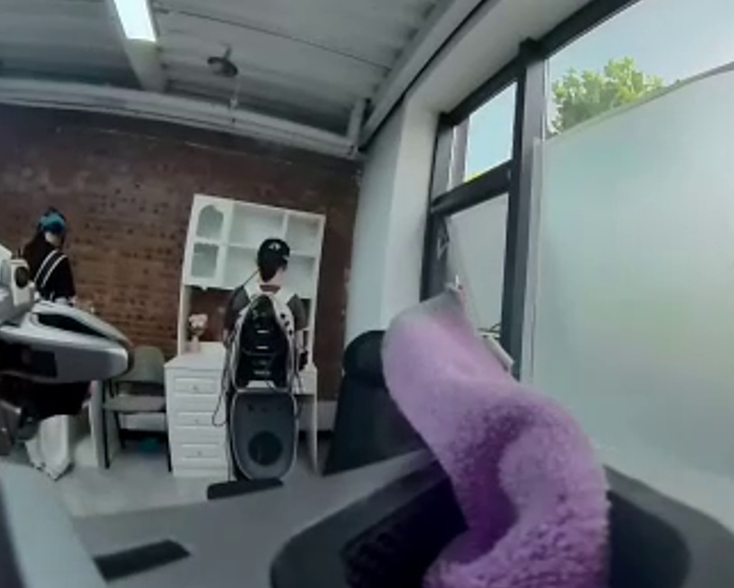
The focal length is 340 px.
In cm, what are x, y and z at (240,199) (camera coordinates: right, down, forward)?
(-112.5, -79.1, 310.7)

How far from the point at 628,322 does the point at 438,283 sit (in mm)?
1427

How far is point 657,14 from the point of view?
0.708 metres

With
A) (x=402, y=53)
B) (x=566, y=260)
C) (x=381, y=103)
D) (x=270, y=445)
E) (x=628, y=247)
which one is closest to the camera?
(x=628, y=247)

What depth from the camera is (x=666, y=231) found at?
2.374 ft

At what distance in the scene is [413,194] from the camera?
89.31 inches

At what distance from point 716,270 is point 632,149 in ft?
1.721

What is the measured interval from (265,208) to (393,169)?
116.4 centimetres

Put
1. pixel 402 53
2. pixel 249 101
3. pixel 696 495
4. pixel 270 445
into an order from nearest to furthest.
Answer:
pixel 696 495 → pixel 270 445 → pixel 402 53 → pixel 249 101

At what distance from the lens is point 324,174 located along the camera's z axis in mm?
3275

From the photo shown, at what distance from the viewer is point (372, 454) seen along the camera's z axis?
953 millimetres

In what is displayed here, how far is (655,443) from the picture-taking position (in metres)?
0.723

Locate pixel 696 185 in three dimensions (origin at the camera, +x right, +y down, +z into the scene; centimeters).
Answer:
(87.8, -31.1, 62.2)

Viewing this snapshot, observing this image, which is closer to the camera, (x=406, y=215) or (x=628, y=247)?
(x=628, y=247)

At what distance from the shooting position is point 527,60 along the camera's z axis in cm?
133.1

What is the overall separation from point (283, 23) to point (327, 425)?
307.9cm

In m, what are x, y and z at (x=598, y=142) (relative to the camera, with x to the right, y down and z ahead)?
(0.813, -0.581, 0.998)

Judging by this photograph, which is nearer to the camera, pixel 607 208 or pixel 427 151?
pixel 607 208

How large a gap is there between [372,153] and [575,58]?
2.060 metres

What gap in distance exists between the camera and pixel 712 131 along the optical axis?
0.560 metres

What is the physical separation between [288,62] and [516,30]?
179.2 cm

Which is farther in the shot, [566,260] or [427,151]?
[427,151]

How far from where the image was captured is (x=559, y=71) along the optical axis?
1243mm
